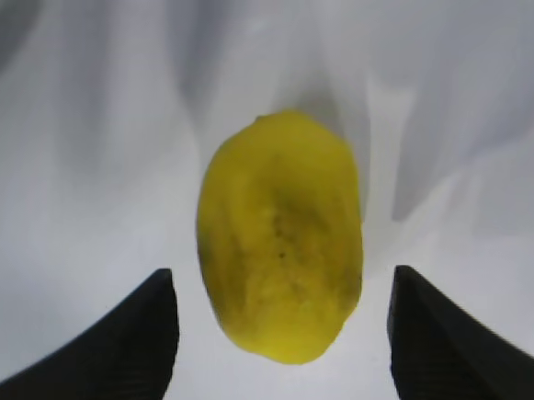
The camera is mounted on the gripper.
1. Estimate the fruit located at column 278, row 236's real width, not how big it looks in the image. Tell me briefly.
I'd estimate 0.044 meters.
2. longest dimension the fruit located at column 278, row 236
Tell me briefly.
0.069 meters.
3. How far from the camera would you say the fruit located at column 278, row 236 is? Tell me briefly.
About 0.109 meters from the camera.
